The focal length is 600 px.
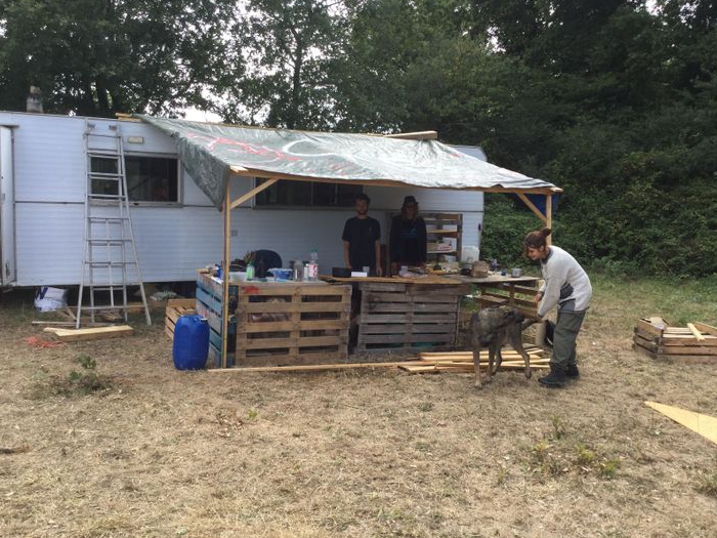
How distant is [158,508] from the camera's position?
3.40m

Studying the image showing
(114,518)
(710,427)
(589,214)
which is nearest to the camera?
(114,518)

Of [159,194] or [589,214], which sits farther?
[589,214]

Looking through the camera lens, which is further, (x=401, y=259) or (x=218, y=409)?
(x=401, y=259)

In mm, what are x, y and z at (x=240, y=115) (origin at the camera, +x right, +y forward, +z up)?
(-3617, 18236, 4699)

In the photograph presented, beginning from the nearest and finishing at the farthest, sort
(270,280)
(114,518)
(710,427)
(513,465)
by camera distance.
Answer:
1. (114,518)
2. (513,465)
3. (710,427)
4. (270,280)

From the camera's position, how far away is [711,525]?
3.47 meters

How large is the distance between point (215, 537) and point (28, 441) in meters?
2.02

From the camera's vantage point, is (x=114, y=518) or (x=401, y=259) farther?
(x=401, y=259)

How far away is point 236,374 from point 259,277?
4.29ft

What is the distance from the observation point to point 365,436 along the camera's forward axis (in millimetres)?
4627

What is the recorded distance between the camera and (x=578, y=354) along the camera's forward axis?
294 inches

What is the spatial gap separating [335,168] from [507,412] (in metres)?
3.15

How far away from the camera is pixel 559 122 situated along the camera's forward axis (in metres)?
19.3

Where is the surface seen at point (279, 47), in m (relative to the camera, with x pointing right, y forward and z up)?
(-2.36, 17.71, 6.57)

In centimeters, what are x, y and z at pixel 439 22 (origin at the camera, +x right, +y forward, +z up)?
(307, 2247, 931)

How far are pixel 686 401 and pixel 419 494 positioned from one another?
3.48 metres

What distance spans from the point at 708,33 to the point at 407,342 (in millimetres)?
15004

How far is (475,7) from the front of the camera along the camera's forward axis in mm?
21780

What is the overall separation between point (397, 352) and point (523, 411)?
2159mm

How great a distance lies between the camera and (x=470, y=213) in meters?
11.0

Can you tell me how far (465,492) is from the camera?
3.77m

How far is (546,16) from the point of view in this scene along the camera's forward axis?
20732mm
